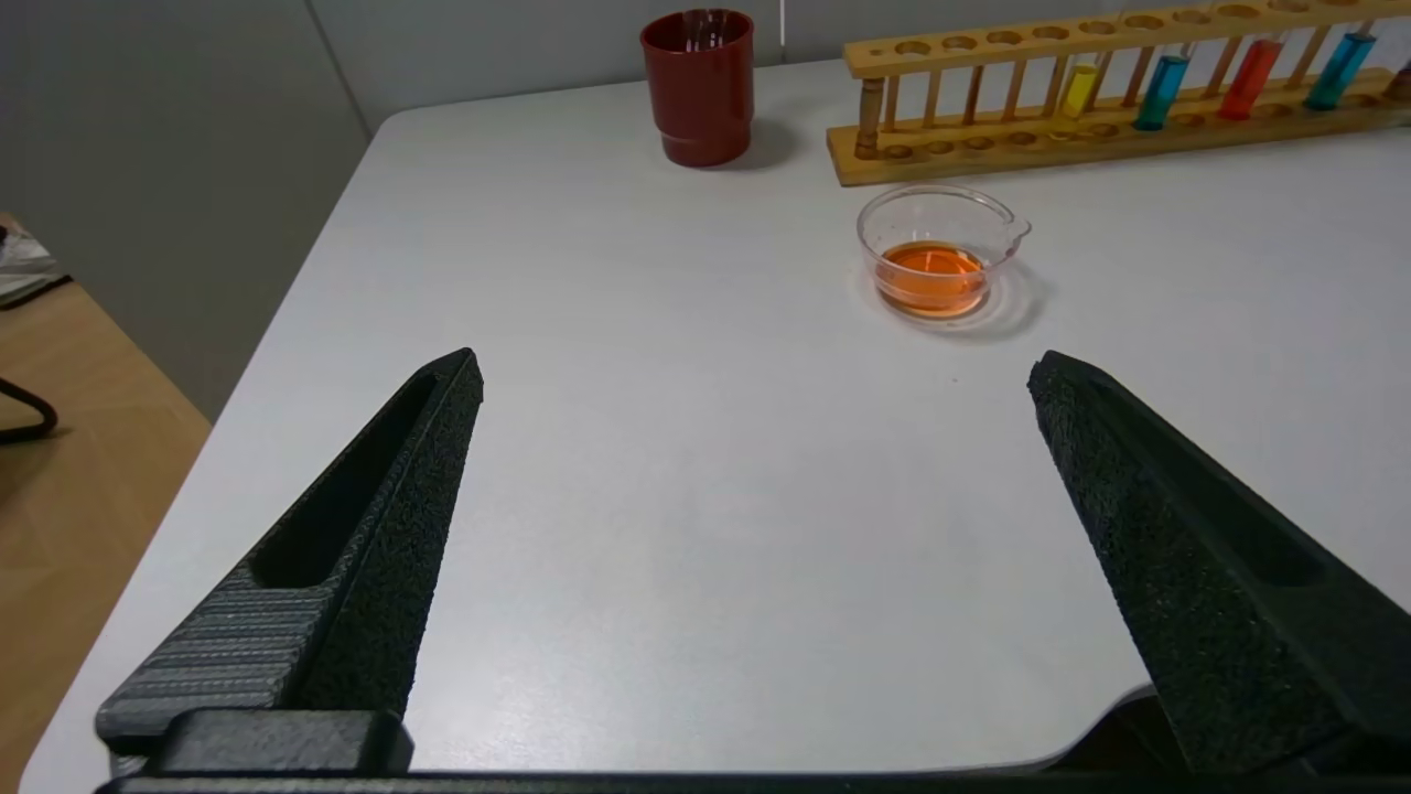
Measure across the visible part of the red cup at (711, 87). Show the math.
True size ≈ 7.4 cm
Edges: (649, 88), (751, 87)
Size in pixels = sqrt((751 - 649)^2 + (88 - 87)^2) = 102 px
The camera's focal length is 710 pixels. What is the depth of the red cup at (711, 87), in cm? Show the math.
Distance = focal length * true size / size in pixels = 710 * 7.4 / 102 = 51.5 cm
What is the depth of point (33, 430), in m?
1.61
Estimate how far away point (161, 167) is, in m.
0.71
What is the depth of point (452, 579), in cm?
31.9
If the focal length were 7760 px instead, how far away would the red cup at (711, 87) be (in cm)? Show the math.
Distance = focal length * true size / size in pixels = 7760 * 7.4 / 102 = 563.0 cm
